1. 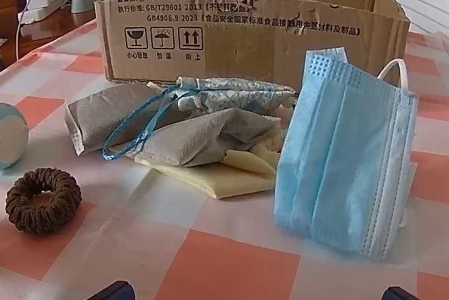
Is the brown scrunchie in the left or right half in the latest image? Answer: left
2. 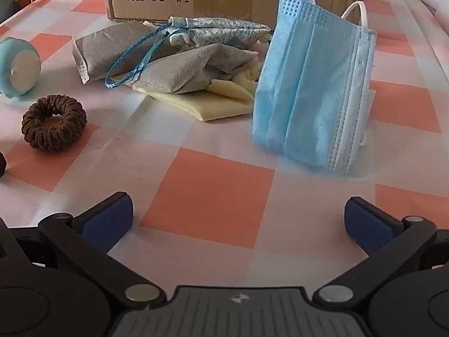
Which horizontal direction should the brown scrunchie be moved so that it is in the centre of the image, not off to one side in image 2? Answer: right
